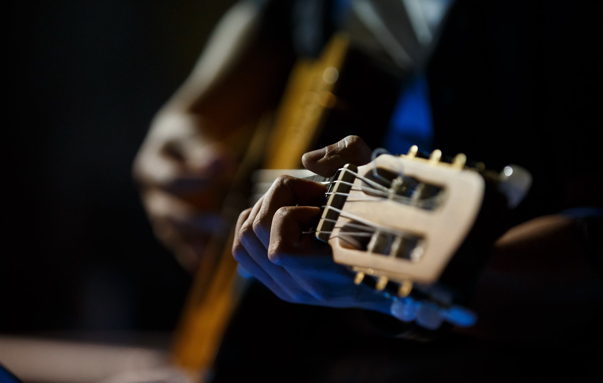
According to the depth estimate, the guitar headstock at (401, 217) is 27 cm from the camera.
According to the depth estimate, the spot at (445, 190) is 26 cm from the camera.
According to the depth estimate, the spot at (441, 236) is 25 cm from the camera.
